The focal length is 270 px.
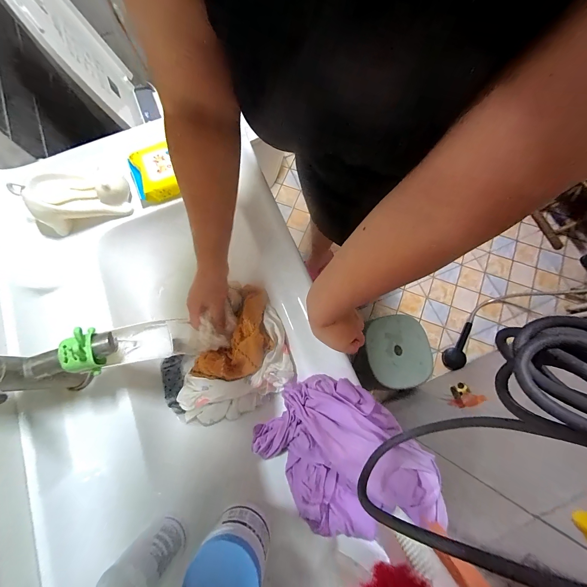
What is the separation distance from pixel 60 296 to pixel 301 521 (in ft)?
1.730

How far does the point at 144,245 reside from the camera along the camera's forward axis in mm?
563

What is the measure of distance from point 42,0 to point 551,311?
6.510 feet

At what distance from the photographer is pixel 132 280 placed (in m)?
0.545

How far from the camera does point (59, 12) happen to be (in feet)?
2.337

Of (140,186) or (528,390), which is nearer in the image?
(528,390)

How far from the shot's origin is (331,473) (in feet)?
1.316

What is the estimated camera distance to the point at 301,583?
0.345 metres

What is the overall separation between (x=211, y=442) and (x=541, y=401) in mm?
502

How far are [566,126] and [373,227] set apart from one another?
0.151m

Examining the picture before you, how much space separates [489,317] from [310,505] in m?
1.227

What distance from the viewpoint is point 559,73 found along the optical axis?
5.02 inches

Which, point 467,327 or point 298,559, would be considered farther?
point 467,327

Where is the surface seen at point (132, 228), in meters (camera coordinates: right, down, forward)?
(-0.320, -0.128, 0.545)

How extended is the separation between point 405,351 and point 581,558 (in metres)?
0.792

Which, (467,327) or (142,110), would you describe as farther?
(467,327)

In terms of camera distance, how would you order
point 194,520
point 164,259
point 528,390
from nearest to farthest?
point 528,390 < point 194,520 < point 164,259

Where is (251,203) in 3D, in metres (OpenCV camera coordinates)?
(-0.076, -0.162, 0.495)

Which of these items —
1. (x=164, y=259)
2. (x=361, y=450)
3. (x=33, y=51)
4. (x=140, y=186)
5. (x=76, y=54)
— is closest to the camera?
(x=361, y=450)

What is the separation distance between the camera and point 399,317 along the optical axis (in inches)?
40.39

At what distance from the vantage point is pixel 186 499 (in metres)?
0.416

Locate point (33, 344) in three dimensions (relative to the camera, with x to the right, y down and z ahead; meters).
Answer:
(-0.400, 0.078, 0.423)

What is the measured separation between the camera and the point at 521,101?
0.140 metres
